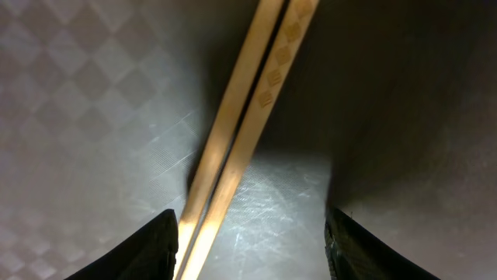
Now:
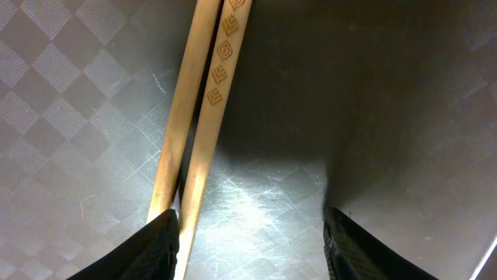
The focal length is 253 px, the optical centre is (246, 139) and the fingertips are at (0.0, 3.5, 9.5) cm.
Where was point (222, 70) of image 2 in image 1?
[278, 74]
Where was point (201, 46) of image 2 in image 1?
[258, 49]
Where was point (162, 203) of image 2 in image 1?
[201, 196]
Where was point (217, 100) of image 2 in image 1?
[267, 102]
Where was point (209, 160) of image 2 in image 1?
[246, 159]
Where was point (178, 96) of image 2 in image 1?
[229, 96]
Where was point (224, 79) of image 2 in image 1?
[277, 83]
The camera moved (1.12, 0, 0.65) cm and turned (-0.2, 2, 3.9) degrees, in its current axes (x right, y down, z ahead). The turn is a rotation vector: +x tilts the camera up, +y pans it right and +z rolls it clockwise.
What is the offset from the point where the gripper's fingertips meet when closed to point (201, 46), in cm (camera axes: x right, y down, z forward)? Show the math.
In image 1: (258, 49)
Lens distortion: small
With the camera's turn undone = (258, 49) rotated by (0.2, -2, -3.9) degrees = (243, 48)
Shift in x = 243 − 201 = 42 px
Pixels from centre = 243 − 246 = -3 px
Depth = (focal length × move right − pixels from centre × move ahead) / shift = (253 × 1.12 − (-3) × 0.65) / 42 = (283.36 − (-1.95)) / 42 = 285.31 / 42 = 6.8 cm
Right of the camera = (x − centre x) × depth / focal length = (201 − 246) × 6.8 / 253 = -1.2 cm
Down from the camera = (y − centre y) × depth / focal length = (46 − 139) × 6.8 / 253 = -2.5 cm
From the fingertips = (right, down, depth) − fingertips = (-1.2, -2.5, 6.8) − (0.0, 3.5, 9.5) = (-1.2, -6.0, -2.7) cm
Between the fingers? no
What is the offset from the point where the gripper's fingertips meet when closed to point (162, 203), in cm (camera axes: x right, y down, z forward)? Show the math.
In image 1: (201, 196)
Lens distortion: small
With the camera's turn undone = (201, 196) rotated by (0.2, -2, -3.9) degrees = (196, 199)
Shift in x = 196 − 162 = 34 px
Pixels from centre = 196 − 246 = -50 px
Depth = (focal length × move right − pixels from centre × move ahead) / shift = (253 × 1.12 − (-50) × 0.65) / 34 = (283.36 − (-32.5)) / 34 = 315.86 / 34 = 9.3 cm
Right of the camera = (x − centre x) × depth / focal length = (162 − 246) × 9.3 / 253 = -3.1 cm
Down from the camera = (y − centre y) × depth / focal length = (203 − 139) × 9.3 / 253 = 2.4 cm
From the fingertips = (right, down, depth) − fingertips = (-3.1, 2.4, 9.3) − (0.0, 3.5, 9.5) = (-3.1, -1.1, -0.2) cm
Between the fingers? maybe
